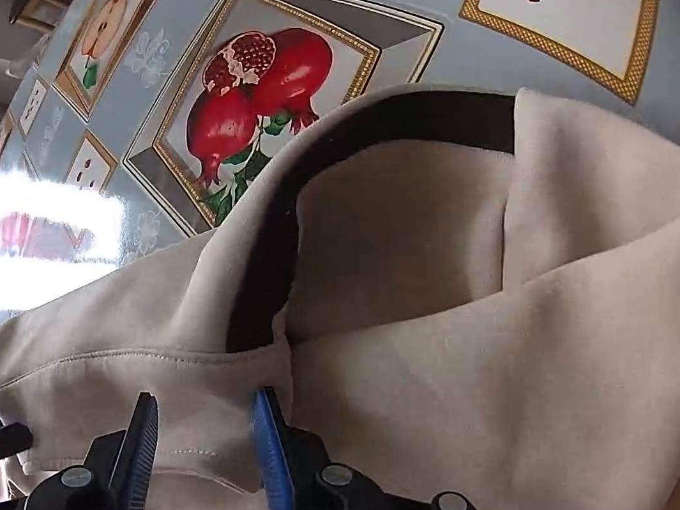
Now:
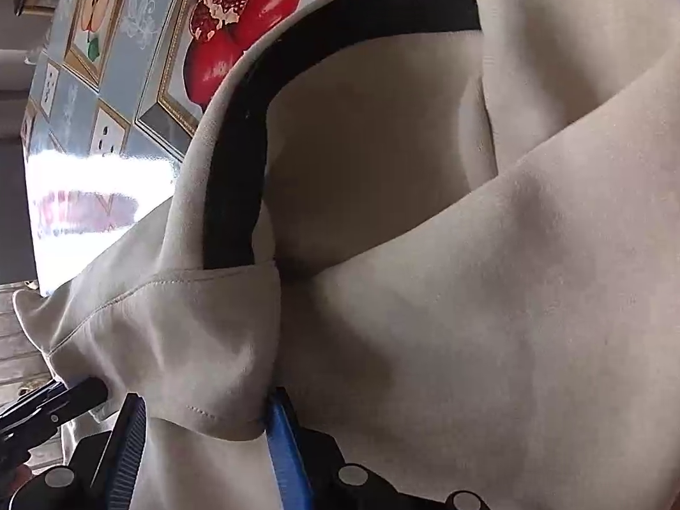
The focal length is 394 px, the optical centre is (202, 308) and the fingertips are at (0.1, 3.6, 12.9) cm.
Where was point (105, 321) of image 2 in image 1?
[76, 374]
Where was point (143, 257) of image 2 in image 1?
[132, 315]
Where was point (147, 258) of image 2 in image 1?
[139, 318]
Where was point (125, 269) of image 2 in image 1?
[106, 323]
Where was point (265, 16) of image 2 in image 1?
[287, 84]
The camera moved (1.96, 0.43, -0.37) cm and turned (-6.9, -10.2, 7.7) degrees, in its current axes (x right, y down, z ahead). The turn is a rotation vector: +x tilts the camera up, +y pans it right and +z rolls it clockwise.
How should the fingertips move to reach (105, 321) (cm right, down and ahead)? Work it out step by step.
Same point in image 1: (76, 374)
Lens distortion: too large to triangulate
Depth ≈ 18.6 cm
Right of the camera = (x - centre x) · depth / focal length = (105 - 202) · 18.6 / 394 = -4.6 cm
Down from the camera = (y - centre y) · depth / focal length = (321 - 308) · 18.6 / 394 = 0.6 cm
Offset = (right, down, depth) - fingertips = (-4.6, 0.6, 18.6) - (0.1, 3.6, 12.9) = (-4.7, -3.0, 5.7) cm
Would the fingertips close on that exact spot? no
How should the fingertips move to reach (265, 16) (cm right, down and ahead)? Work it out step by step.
Same point in image 1: (287, 84)
Lens distortion: noticeable, but triangulation still works here
Corrected for the turn = (287, 84) rotated by (6.9, 10.2, -7.7) degrees = (335, -14)
Shift in x = 335 - 265 = 70 px
Pixels from centre = 335 - 202 = 133 px
Depth = (focal length · move right - pixels from centre · move ahead) / shift = (394 · 1.96 - 133 · (-0.37)) / 70 = (772.24 - (-49.21)) / 70 = 821.45 / 70 = 11.7 cm
Right of the camera ≈ 2.4 cm
Down from the camera ≈ -11.0 cm
Offset = (right, down, depth) - fingertips = (2.4, -11.0, 11.7) - (0.1, 3.6, 12.9) = (2.3, -14.6, -1.2) cm
Would the fingertips close on that exact spot? no
